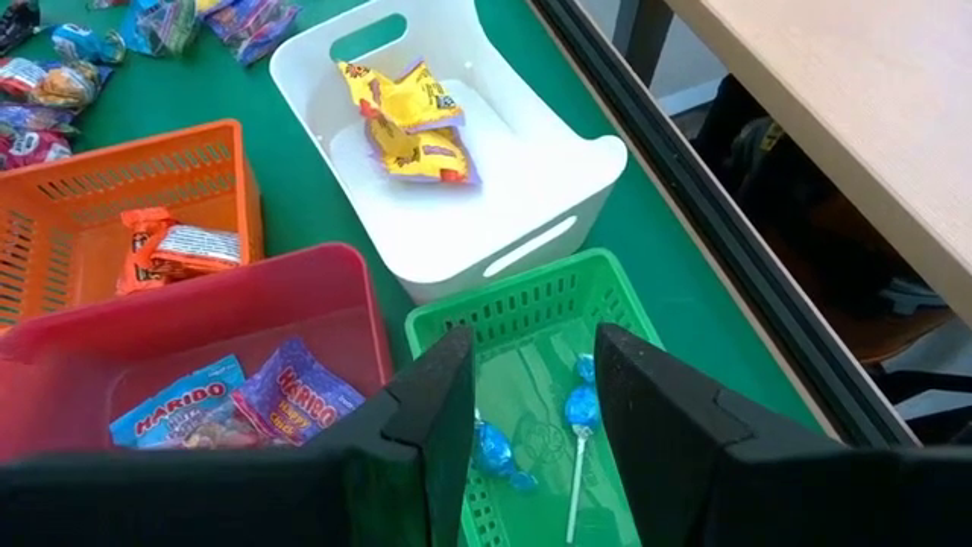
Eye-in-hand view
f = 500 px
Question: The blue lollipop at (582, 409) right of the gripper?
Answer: yes

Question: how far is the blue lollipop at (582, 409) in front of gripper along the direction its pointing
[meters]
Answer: roughly 0.122 m

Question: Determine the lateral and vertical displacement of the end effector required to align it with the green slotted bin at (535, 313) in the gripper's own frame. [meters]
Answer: 0.018 m right; 0.065 m down

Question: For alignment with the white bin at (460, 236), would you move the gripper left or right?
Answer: left

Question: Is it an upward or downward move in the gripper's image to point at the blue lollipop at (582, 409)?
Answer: down

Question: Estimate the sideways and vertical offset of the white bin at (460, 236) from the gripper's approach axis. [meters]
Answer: 0.026 m left; 0.037 m down

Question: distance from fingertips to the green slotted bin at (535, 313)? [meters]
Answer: roughly 0.172 m

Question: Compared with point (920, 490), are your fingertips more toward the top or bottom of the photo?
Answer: top

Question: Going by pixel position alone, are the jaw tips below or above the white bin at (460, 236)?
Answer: below

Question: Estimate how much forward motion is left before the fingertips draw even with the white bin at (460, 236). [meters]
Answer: roughly 0.218 m

